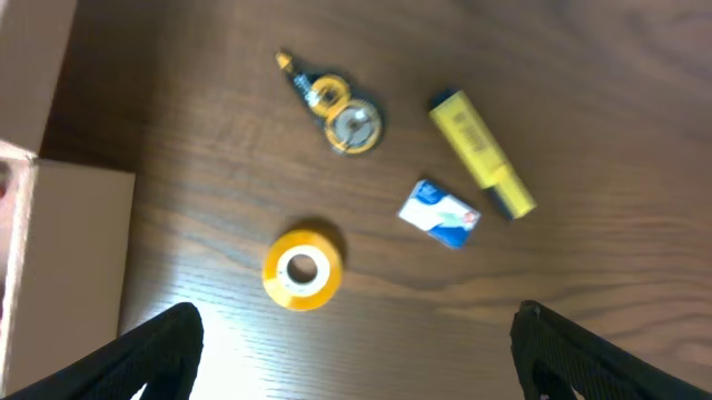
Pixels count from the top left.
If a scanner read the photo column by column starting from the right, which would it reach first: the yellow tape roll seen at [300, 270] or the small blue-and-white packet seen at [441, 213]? the small blue-and-white packet
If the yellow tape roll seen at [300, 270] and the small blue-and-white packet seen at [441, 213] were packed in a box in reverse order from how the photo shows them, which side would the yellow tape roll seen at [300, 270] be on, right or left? right
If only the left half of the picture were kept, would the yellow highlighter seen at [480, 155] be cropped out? yes
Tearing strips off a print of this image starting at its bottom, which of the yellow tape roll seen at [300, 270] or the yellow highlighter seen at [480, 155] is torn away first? the yellow tape roll
